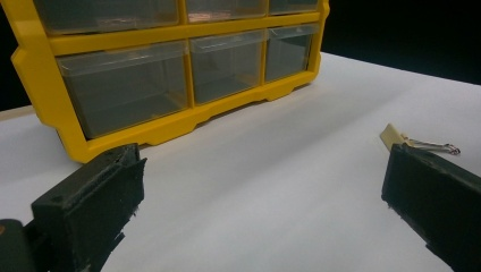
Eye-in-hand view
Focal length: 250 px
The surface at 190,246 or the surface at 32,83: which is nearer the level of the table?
The surface at 190,246.

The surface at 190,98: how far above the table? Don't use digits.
Four centimetres.

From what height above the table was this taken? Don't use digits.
Seventeen centimetres.

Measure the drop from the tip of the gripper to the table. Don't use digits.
Ten centimetres.

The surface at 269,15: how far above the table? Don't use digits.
Twelve centimetres.

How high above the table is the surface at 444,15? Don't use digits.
Eleven centimetres.

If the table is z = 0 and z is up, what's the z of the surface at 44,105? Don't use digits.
Eight centimetres.

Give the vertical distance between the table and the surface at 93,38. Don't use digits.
Twelve centimetres.

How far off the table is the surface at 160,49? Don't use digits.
Ten centimetres.

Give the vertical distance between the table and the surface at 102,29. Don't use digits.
Twelve centimetres.

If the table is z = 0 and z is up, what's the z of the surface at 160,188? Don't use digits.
Zero centimetres.

